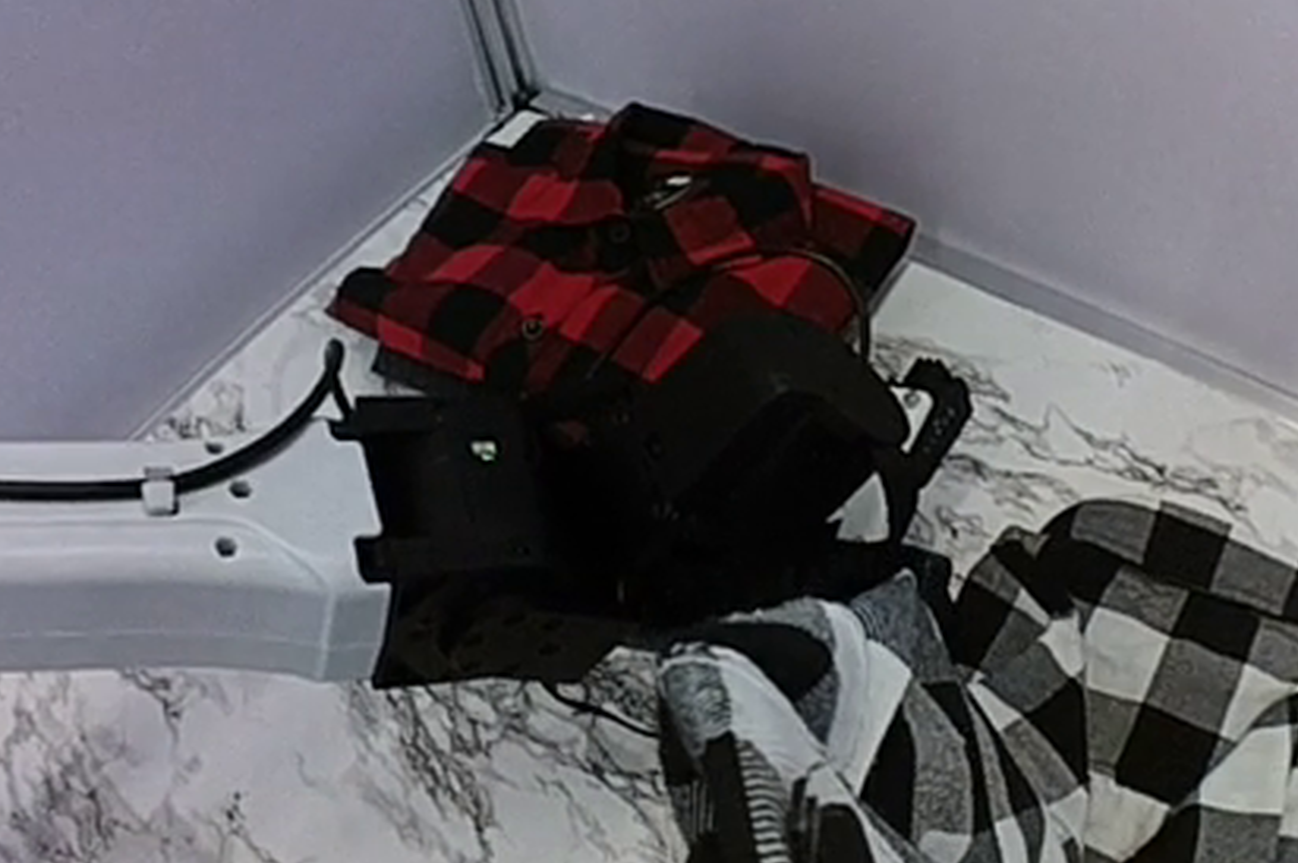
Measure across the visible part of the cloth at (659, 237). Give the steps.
Actual size ≈ 30.9 cm
Opposite edges: (339, 295), (860, 202)
Size in pixels = √((860 - 339)² + (295 - 202)²) = 529 px
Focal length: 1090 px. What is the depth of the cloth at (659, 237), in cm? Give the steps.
Depth = focal length · actual size / size in pixels = 1090 · 30.9 / 529 = 63.7 cm
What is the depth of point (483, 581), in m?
0.281
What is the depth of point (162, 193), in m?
0.646
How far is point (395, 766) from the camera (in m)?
0.471
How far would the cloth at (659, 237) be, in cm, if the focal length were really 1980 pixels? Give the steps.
Depth = focal length · actual size / size in pixels = 1980 · 30.9 / 529 = 115.7 cm
